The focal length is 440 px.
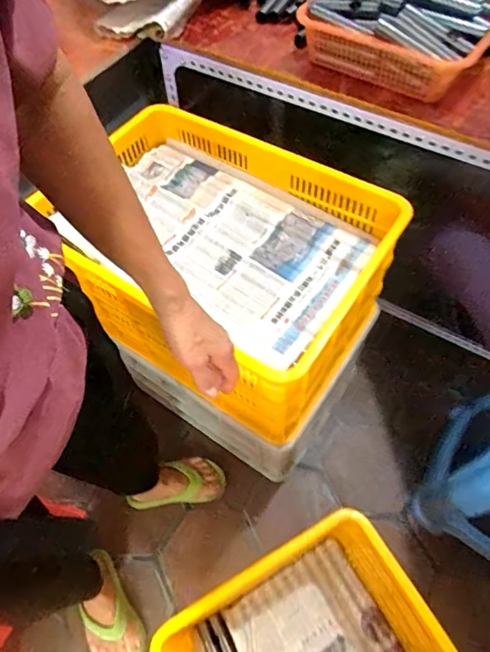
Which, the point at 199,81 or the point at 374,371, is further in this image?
the point at 374,371

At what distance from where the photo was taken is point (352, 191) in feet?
2.585

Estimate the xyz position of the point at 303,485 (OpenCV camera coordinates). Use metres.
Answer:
(0.149, 0.407, 1.119)

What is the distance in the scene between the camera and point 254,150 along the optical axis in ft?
2.834

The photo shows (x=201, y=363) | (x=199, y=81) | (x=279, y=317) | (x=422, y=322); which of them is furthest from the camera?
(x=422, y=322)

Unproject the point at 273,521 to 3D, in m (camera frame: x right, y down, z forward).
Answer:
(0.074, 0.508, 1.137)

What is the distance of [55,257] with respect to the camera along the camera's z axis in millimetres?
352

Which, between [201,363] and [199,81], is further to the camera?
[199,81]

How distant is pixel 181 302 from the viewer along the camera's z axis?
0.443 meters

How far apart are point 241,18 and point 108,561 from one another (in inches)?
51.52

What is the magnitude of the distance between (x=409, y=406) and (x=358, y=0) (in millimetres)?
909

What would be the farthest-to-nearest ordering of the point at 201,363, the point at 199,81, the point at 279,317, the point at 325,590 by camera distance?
the point at 199,81
the point at 325,590
the point at 279,317
the point at 201,363

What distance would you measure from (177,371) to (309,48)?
70.6 centimetres

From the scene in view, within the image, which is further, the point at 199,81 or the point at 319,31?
the point at 199,81

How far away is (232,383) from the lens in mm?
535

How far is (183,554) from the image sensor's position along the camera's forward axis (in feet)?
3.429

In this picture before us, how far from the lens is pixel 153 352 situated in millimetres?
895

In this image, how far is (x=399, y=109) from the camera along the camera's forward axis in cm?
81.5

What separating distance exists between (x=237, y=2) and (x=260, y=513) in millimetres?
1235

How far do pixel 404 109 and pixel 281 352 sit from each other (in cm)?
50.5

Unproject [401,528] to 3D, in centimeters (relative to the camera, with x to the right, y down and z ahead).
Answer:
(36.8, 47.5, 102.9)

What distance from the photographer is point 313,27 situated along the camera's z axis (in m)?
0.830

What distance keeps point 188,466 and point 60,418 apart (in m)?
0.784
